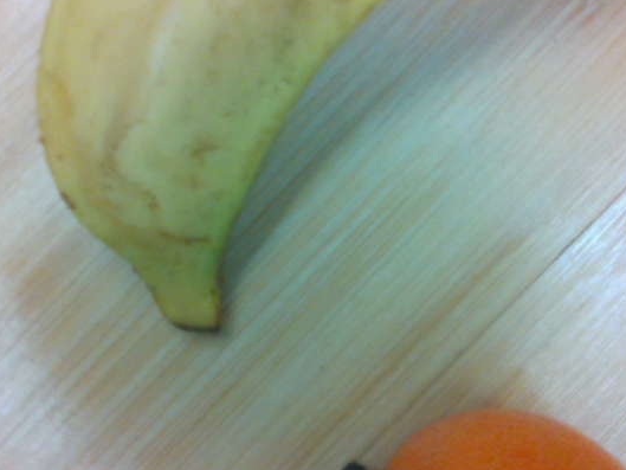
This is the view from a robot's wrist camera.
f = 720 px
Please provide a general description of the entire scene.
The photograph shows part of a yellow-green banana with some brown marks, extending in from the top of the frame. A rounded orange object is partly visible at the lower right. Both appear against a light surface with a wood-grain pattern, and the image is slightly blurred.

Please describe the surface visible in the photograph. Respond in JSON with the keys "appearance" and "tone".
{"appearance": "wood-grain", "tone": "light"}

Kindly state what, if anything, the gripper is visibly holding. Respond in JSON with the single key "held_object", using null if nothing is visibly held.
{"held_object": null}

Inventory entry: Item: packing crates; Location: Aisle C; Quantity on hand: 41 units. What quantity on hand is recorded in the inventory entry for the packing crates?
41 units

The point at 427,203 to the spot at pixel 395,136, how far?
1.3 centimeters

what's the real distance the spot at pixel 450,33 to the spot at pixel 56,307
8.4 centimeters

